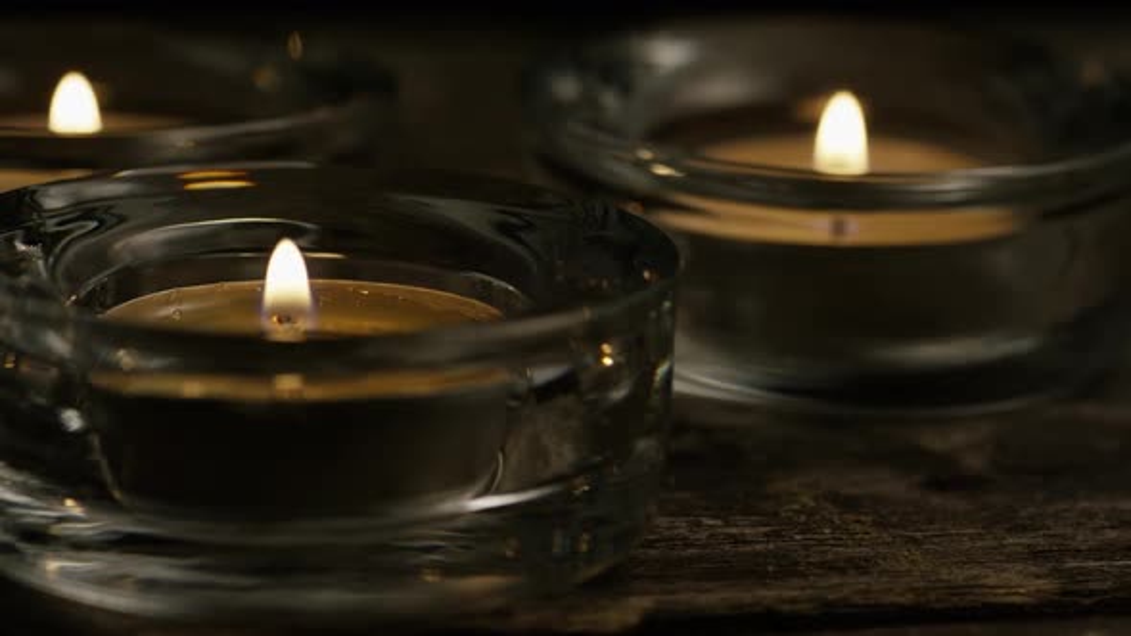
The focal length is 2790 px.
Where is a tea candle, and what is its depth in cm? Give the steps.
Pixel: (298, 408)
Edges: (102, 408), (505, 397)
Span in the image = √((505 - 102)² + (408 - 397)²) = 403 px
Real span ≈ 3.7 cm
Distance from the camera = focal length × real span / span in the image = 2790 × 3.7 / 403 = 25.6 cm
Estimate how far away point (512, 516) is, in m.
0.264
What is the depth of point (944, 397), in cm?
32.6
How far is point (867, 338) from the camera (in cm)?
32.4
